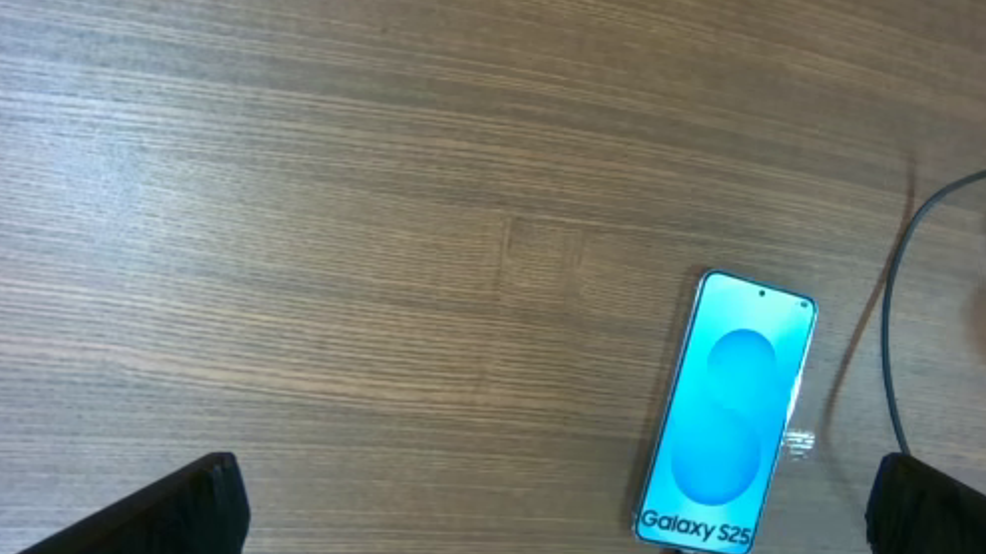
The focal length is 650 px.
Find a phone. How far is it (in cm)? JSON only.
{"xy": [747, 339], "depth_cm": 34.1}
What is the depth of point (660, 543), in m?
0.335
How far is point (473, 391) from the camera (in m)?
0.318
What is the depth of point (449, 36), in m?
0.308
